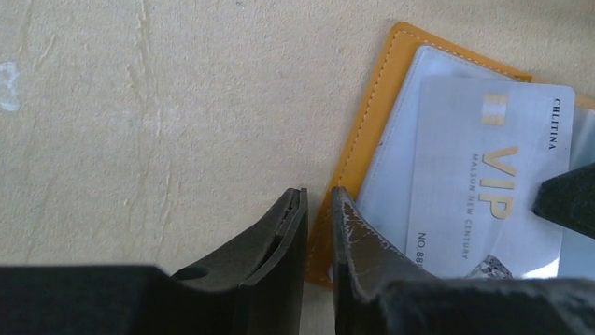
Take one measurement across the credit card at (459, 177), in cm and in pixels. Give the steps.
True size: about 4.5 cm
Endpoints: (413, 173), (539, 185)
Apparent size = sqrt((539 - 413)^2 + (185 - 173)^2) = 127 px
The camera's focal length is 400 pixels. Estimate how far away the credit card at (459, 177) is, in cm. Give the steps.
Depth = focal length * true size / apparent size = 400 * 4.5 / 127 = 14.2 cm
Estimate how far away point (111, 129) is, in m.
0.15
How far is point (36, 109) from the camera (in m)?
0.14
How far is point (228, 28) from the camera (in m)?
0.15
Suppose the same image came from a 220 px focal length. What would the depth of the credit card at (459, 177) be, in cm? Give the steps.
Depth = focal length * true size / apparent size = 220 * 4.5 / 127 = 7.8 cm
